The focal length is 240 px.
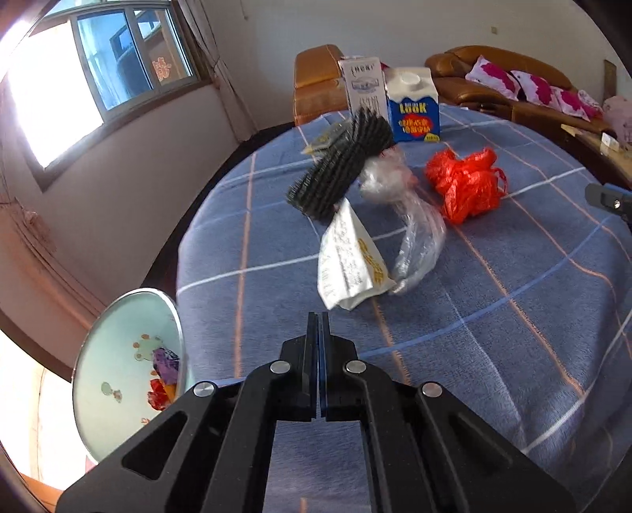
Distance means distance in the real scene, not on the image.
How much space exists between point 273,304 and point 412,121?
1.012 feet

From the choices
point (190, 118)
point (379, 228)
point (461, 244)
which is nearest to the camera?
point (461, 244)

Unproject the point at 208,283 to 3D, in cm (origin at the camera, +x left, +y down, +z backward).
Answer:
(9.2, 2.1, -19.2)

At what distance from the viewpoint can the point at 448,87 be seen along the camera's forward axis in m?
1.340

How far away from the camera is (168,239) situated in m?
1.338

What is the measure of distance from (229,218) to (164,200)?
141.0 cm

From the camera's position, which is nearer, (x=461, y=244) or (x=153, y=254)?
(x=461, y=244)

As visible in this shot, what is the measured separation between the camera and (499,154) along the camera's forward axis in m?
0.240

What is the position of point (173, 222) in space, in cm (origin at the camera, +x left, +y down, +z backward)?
(93.6, -24.0, -138.9)

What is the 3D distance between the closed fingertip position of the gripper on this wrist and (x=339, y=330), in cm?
2.1

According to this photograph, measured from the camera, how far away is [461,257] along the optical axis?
160 millimetres

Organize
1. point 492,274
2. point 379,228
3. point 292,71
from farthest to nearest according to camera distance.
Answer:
point 292,71 > point 379,228 > point 492,274

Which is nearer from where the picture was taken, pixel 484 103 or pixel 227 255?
pixel 227 255

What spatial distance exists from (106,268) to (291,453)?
127.7 cm

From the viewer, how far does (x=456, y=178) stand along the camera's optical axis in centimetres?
16.7

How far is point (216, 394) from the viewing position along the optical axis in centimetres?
6.2

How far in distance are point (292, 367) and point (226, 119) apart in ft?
8.413

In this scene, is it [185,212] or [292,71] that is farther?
[292,71]

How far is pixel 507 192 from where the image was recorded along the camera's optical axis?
0.632ft

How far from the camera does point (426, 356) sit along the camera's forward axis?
11.8cm

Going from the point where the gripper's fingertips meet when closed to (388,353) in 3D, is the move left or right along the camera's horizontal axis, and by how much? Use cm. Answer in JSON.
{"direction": "right", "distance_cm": 4.1}

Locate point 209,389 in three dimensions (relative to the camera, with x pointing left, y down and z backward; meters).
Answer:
(0.033, 0.040, -0.063)

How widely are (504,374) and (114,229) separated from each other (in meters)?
1.429

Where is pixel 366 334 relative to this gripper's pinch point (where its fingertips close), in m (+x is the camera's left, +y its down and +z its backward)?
(-0.030, 0.010, -0.008)

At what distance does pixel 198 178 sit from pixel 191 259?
1747 millimetres

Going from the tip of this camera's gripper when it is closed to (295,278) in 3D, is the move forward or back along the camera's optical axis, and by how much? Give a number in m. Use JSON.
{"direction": "forward", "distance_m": 0.050}

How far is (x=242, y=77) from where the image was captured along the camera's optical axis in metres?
1.895
